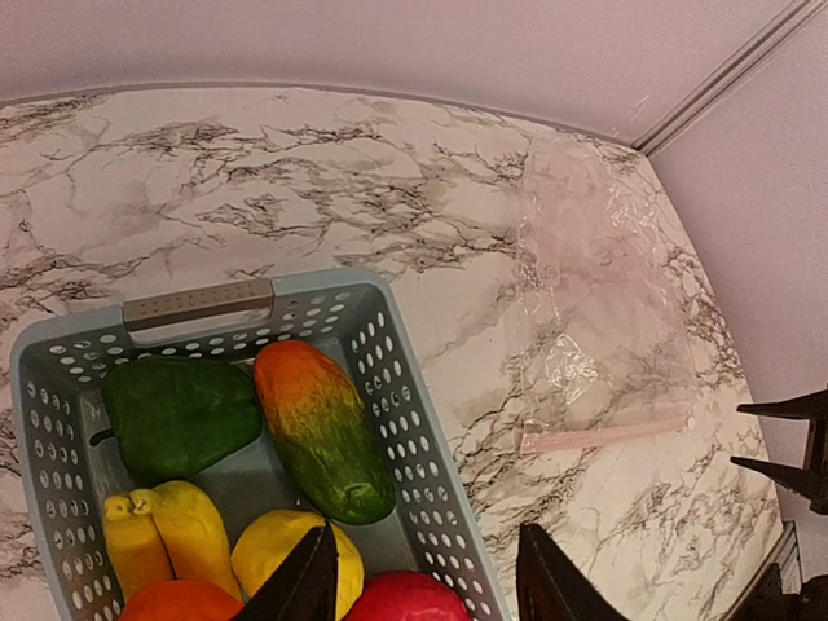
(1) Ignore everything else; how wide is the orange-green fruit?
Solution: 5.6 centimetres
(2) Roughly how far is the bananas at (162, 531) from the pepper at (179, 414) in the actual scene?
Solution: 6.2 centimetres
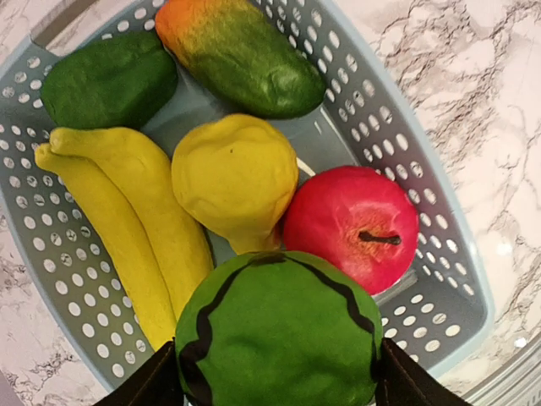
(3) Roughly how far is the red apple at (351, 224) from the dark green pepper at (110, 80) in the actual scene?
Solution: 15.6 centimetres
